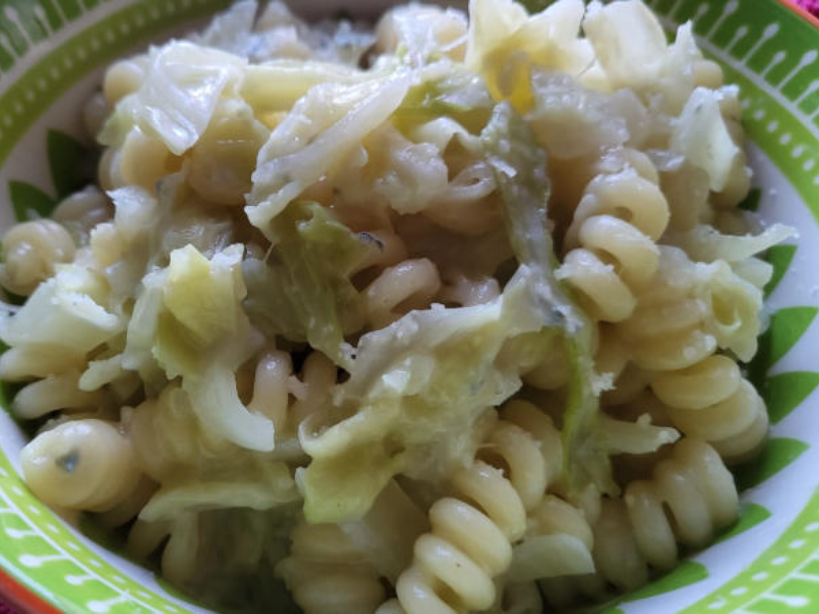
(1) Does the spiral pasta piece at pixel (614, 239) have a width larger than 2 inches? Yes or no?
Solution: No.
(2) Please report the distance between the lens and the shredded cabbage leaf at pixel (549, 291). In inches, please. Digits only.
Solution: 10.5
